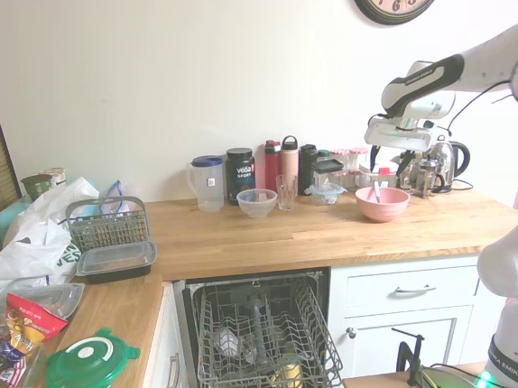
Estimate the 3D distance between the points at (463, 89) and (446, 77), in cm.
4.7
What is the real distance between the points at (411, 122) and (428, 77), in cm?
23.8
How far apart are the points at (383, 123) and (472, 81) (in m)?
0.332
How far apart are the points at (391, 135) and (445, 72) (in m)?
0.327
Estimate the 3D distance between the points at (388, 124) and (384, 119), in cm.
2.0
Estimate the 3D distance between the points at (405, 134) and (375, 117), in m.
0.105
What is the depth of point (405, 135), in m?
1.063
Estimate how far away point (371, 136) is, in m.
1.070
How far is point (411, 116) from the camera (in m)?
0.916
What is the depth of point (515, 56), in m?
0.633
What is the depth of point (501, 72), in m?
0.666
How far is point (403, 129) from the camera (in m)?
1.038
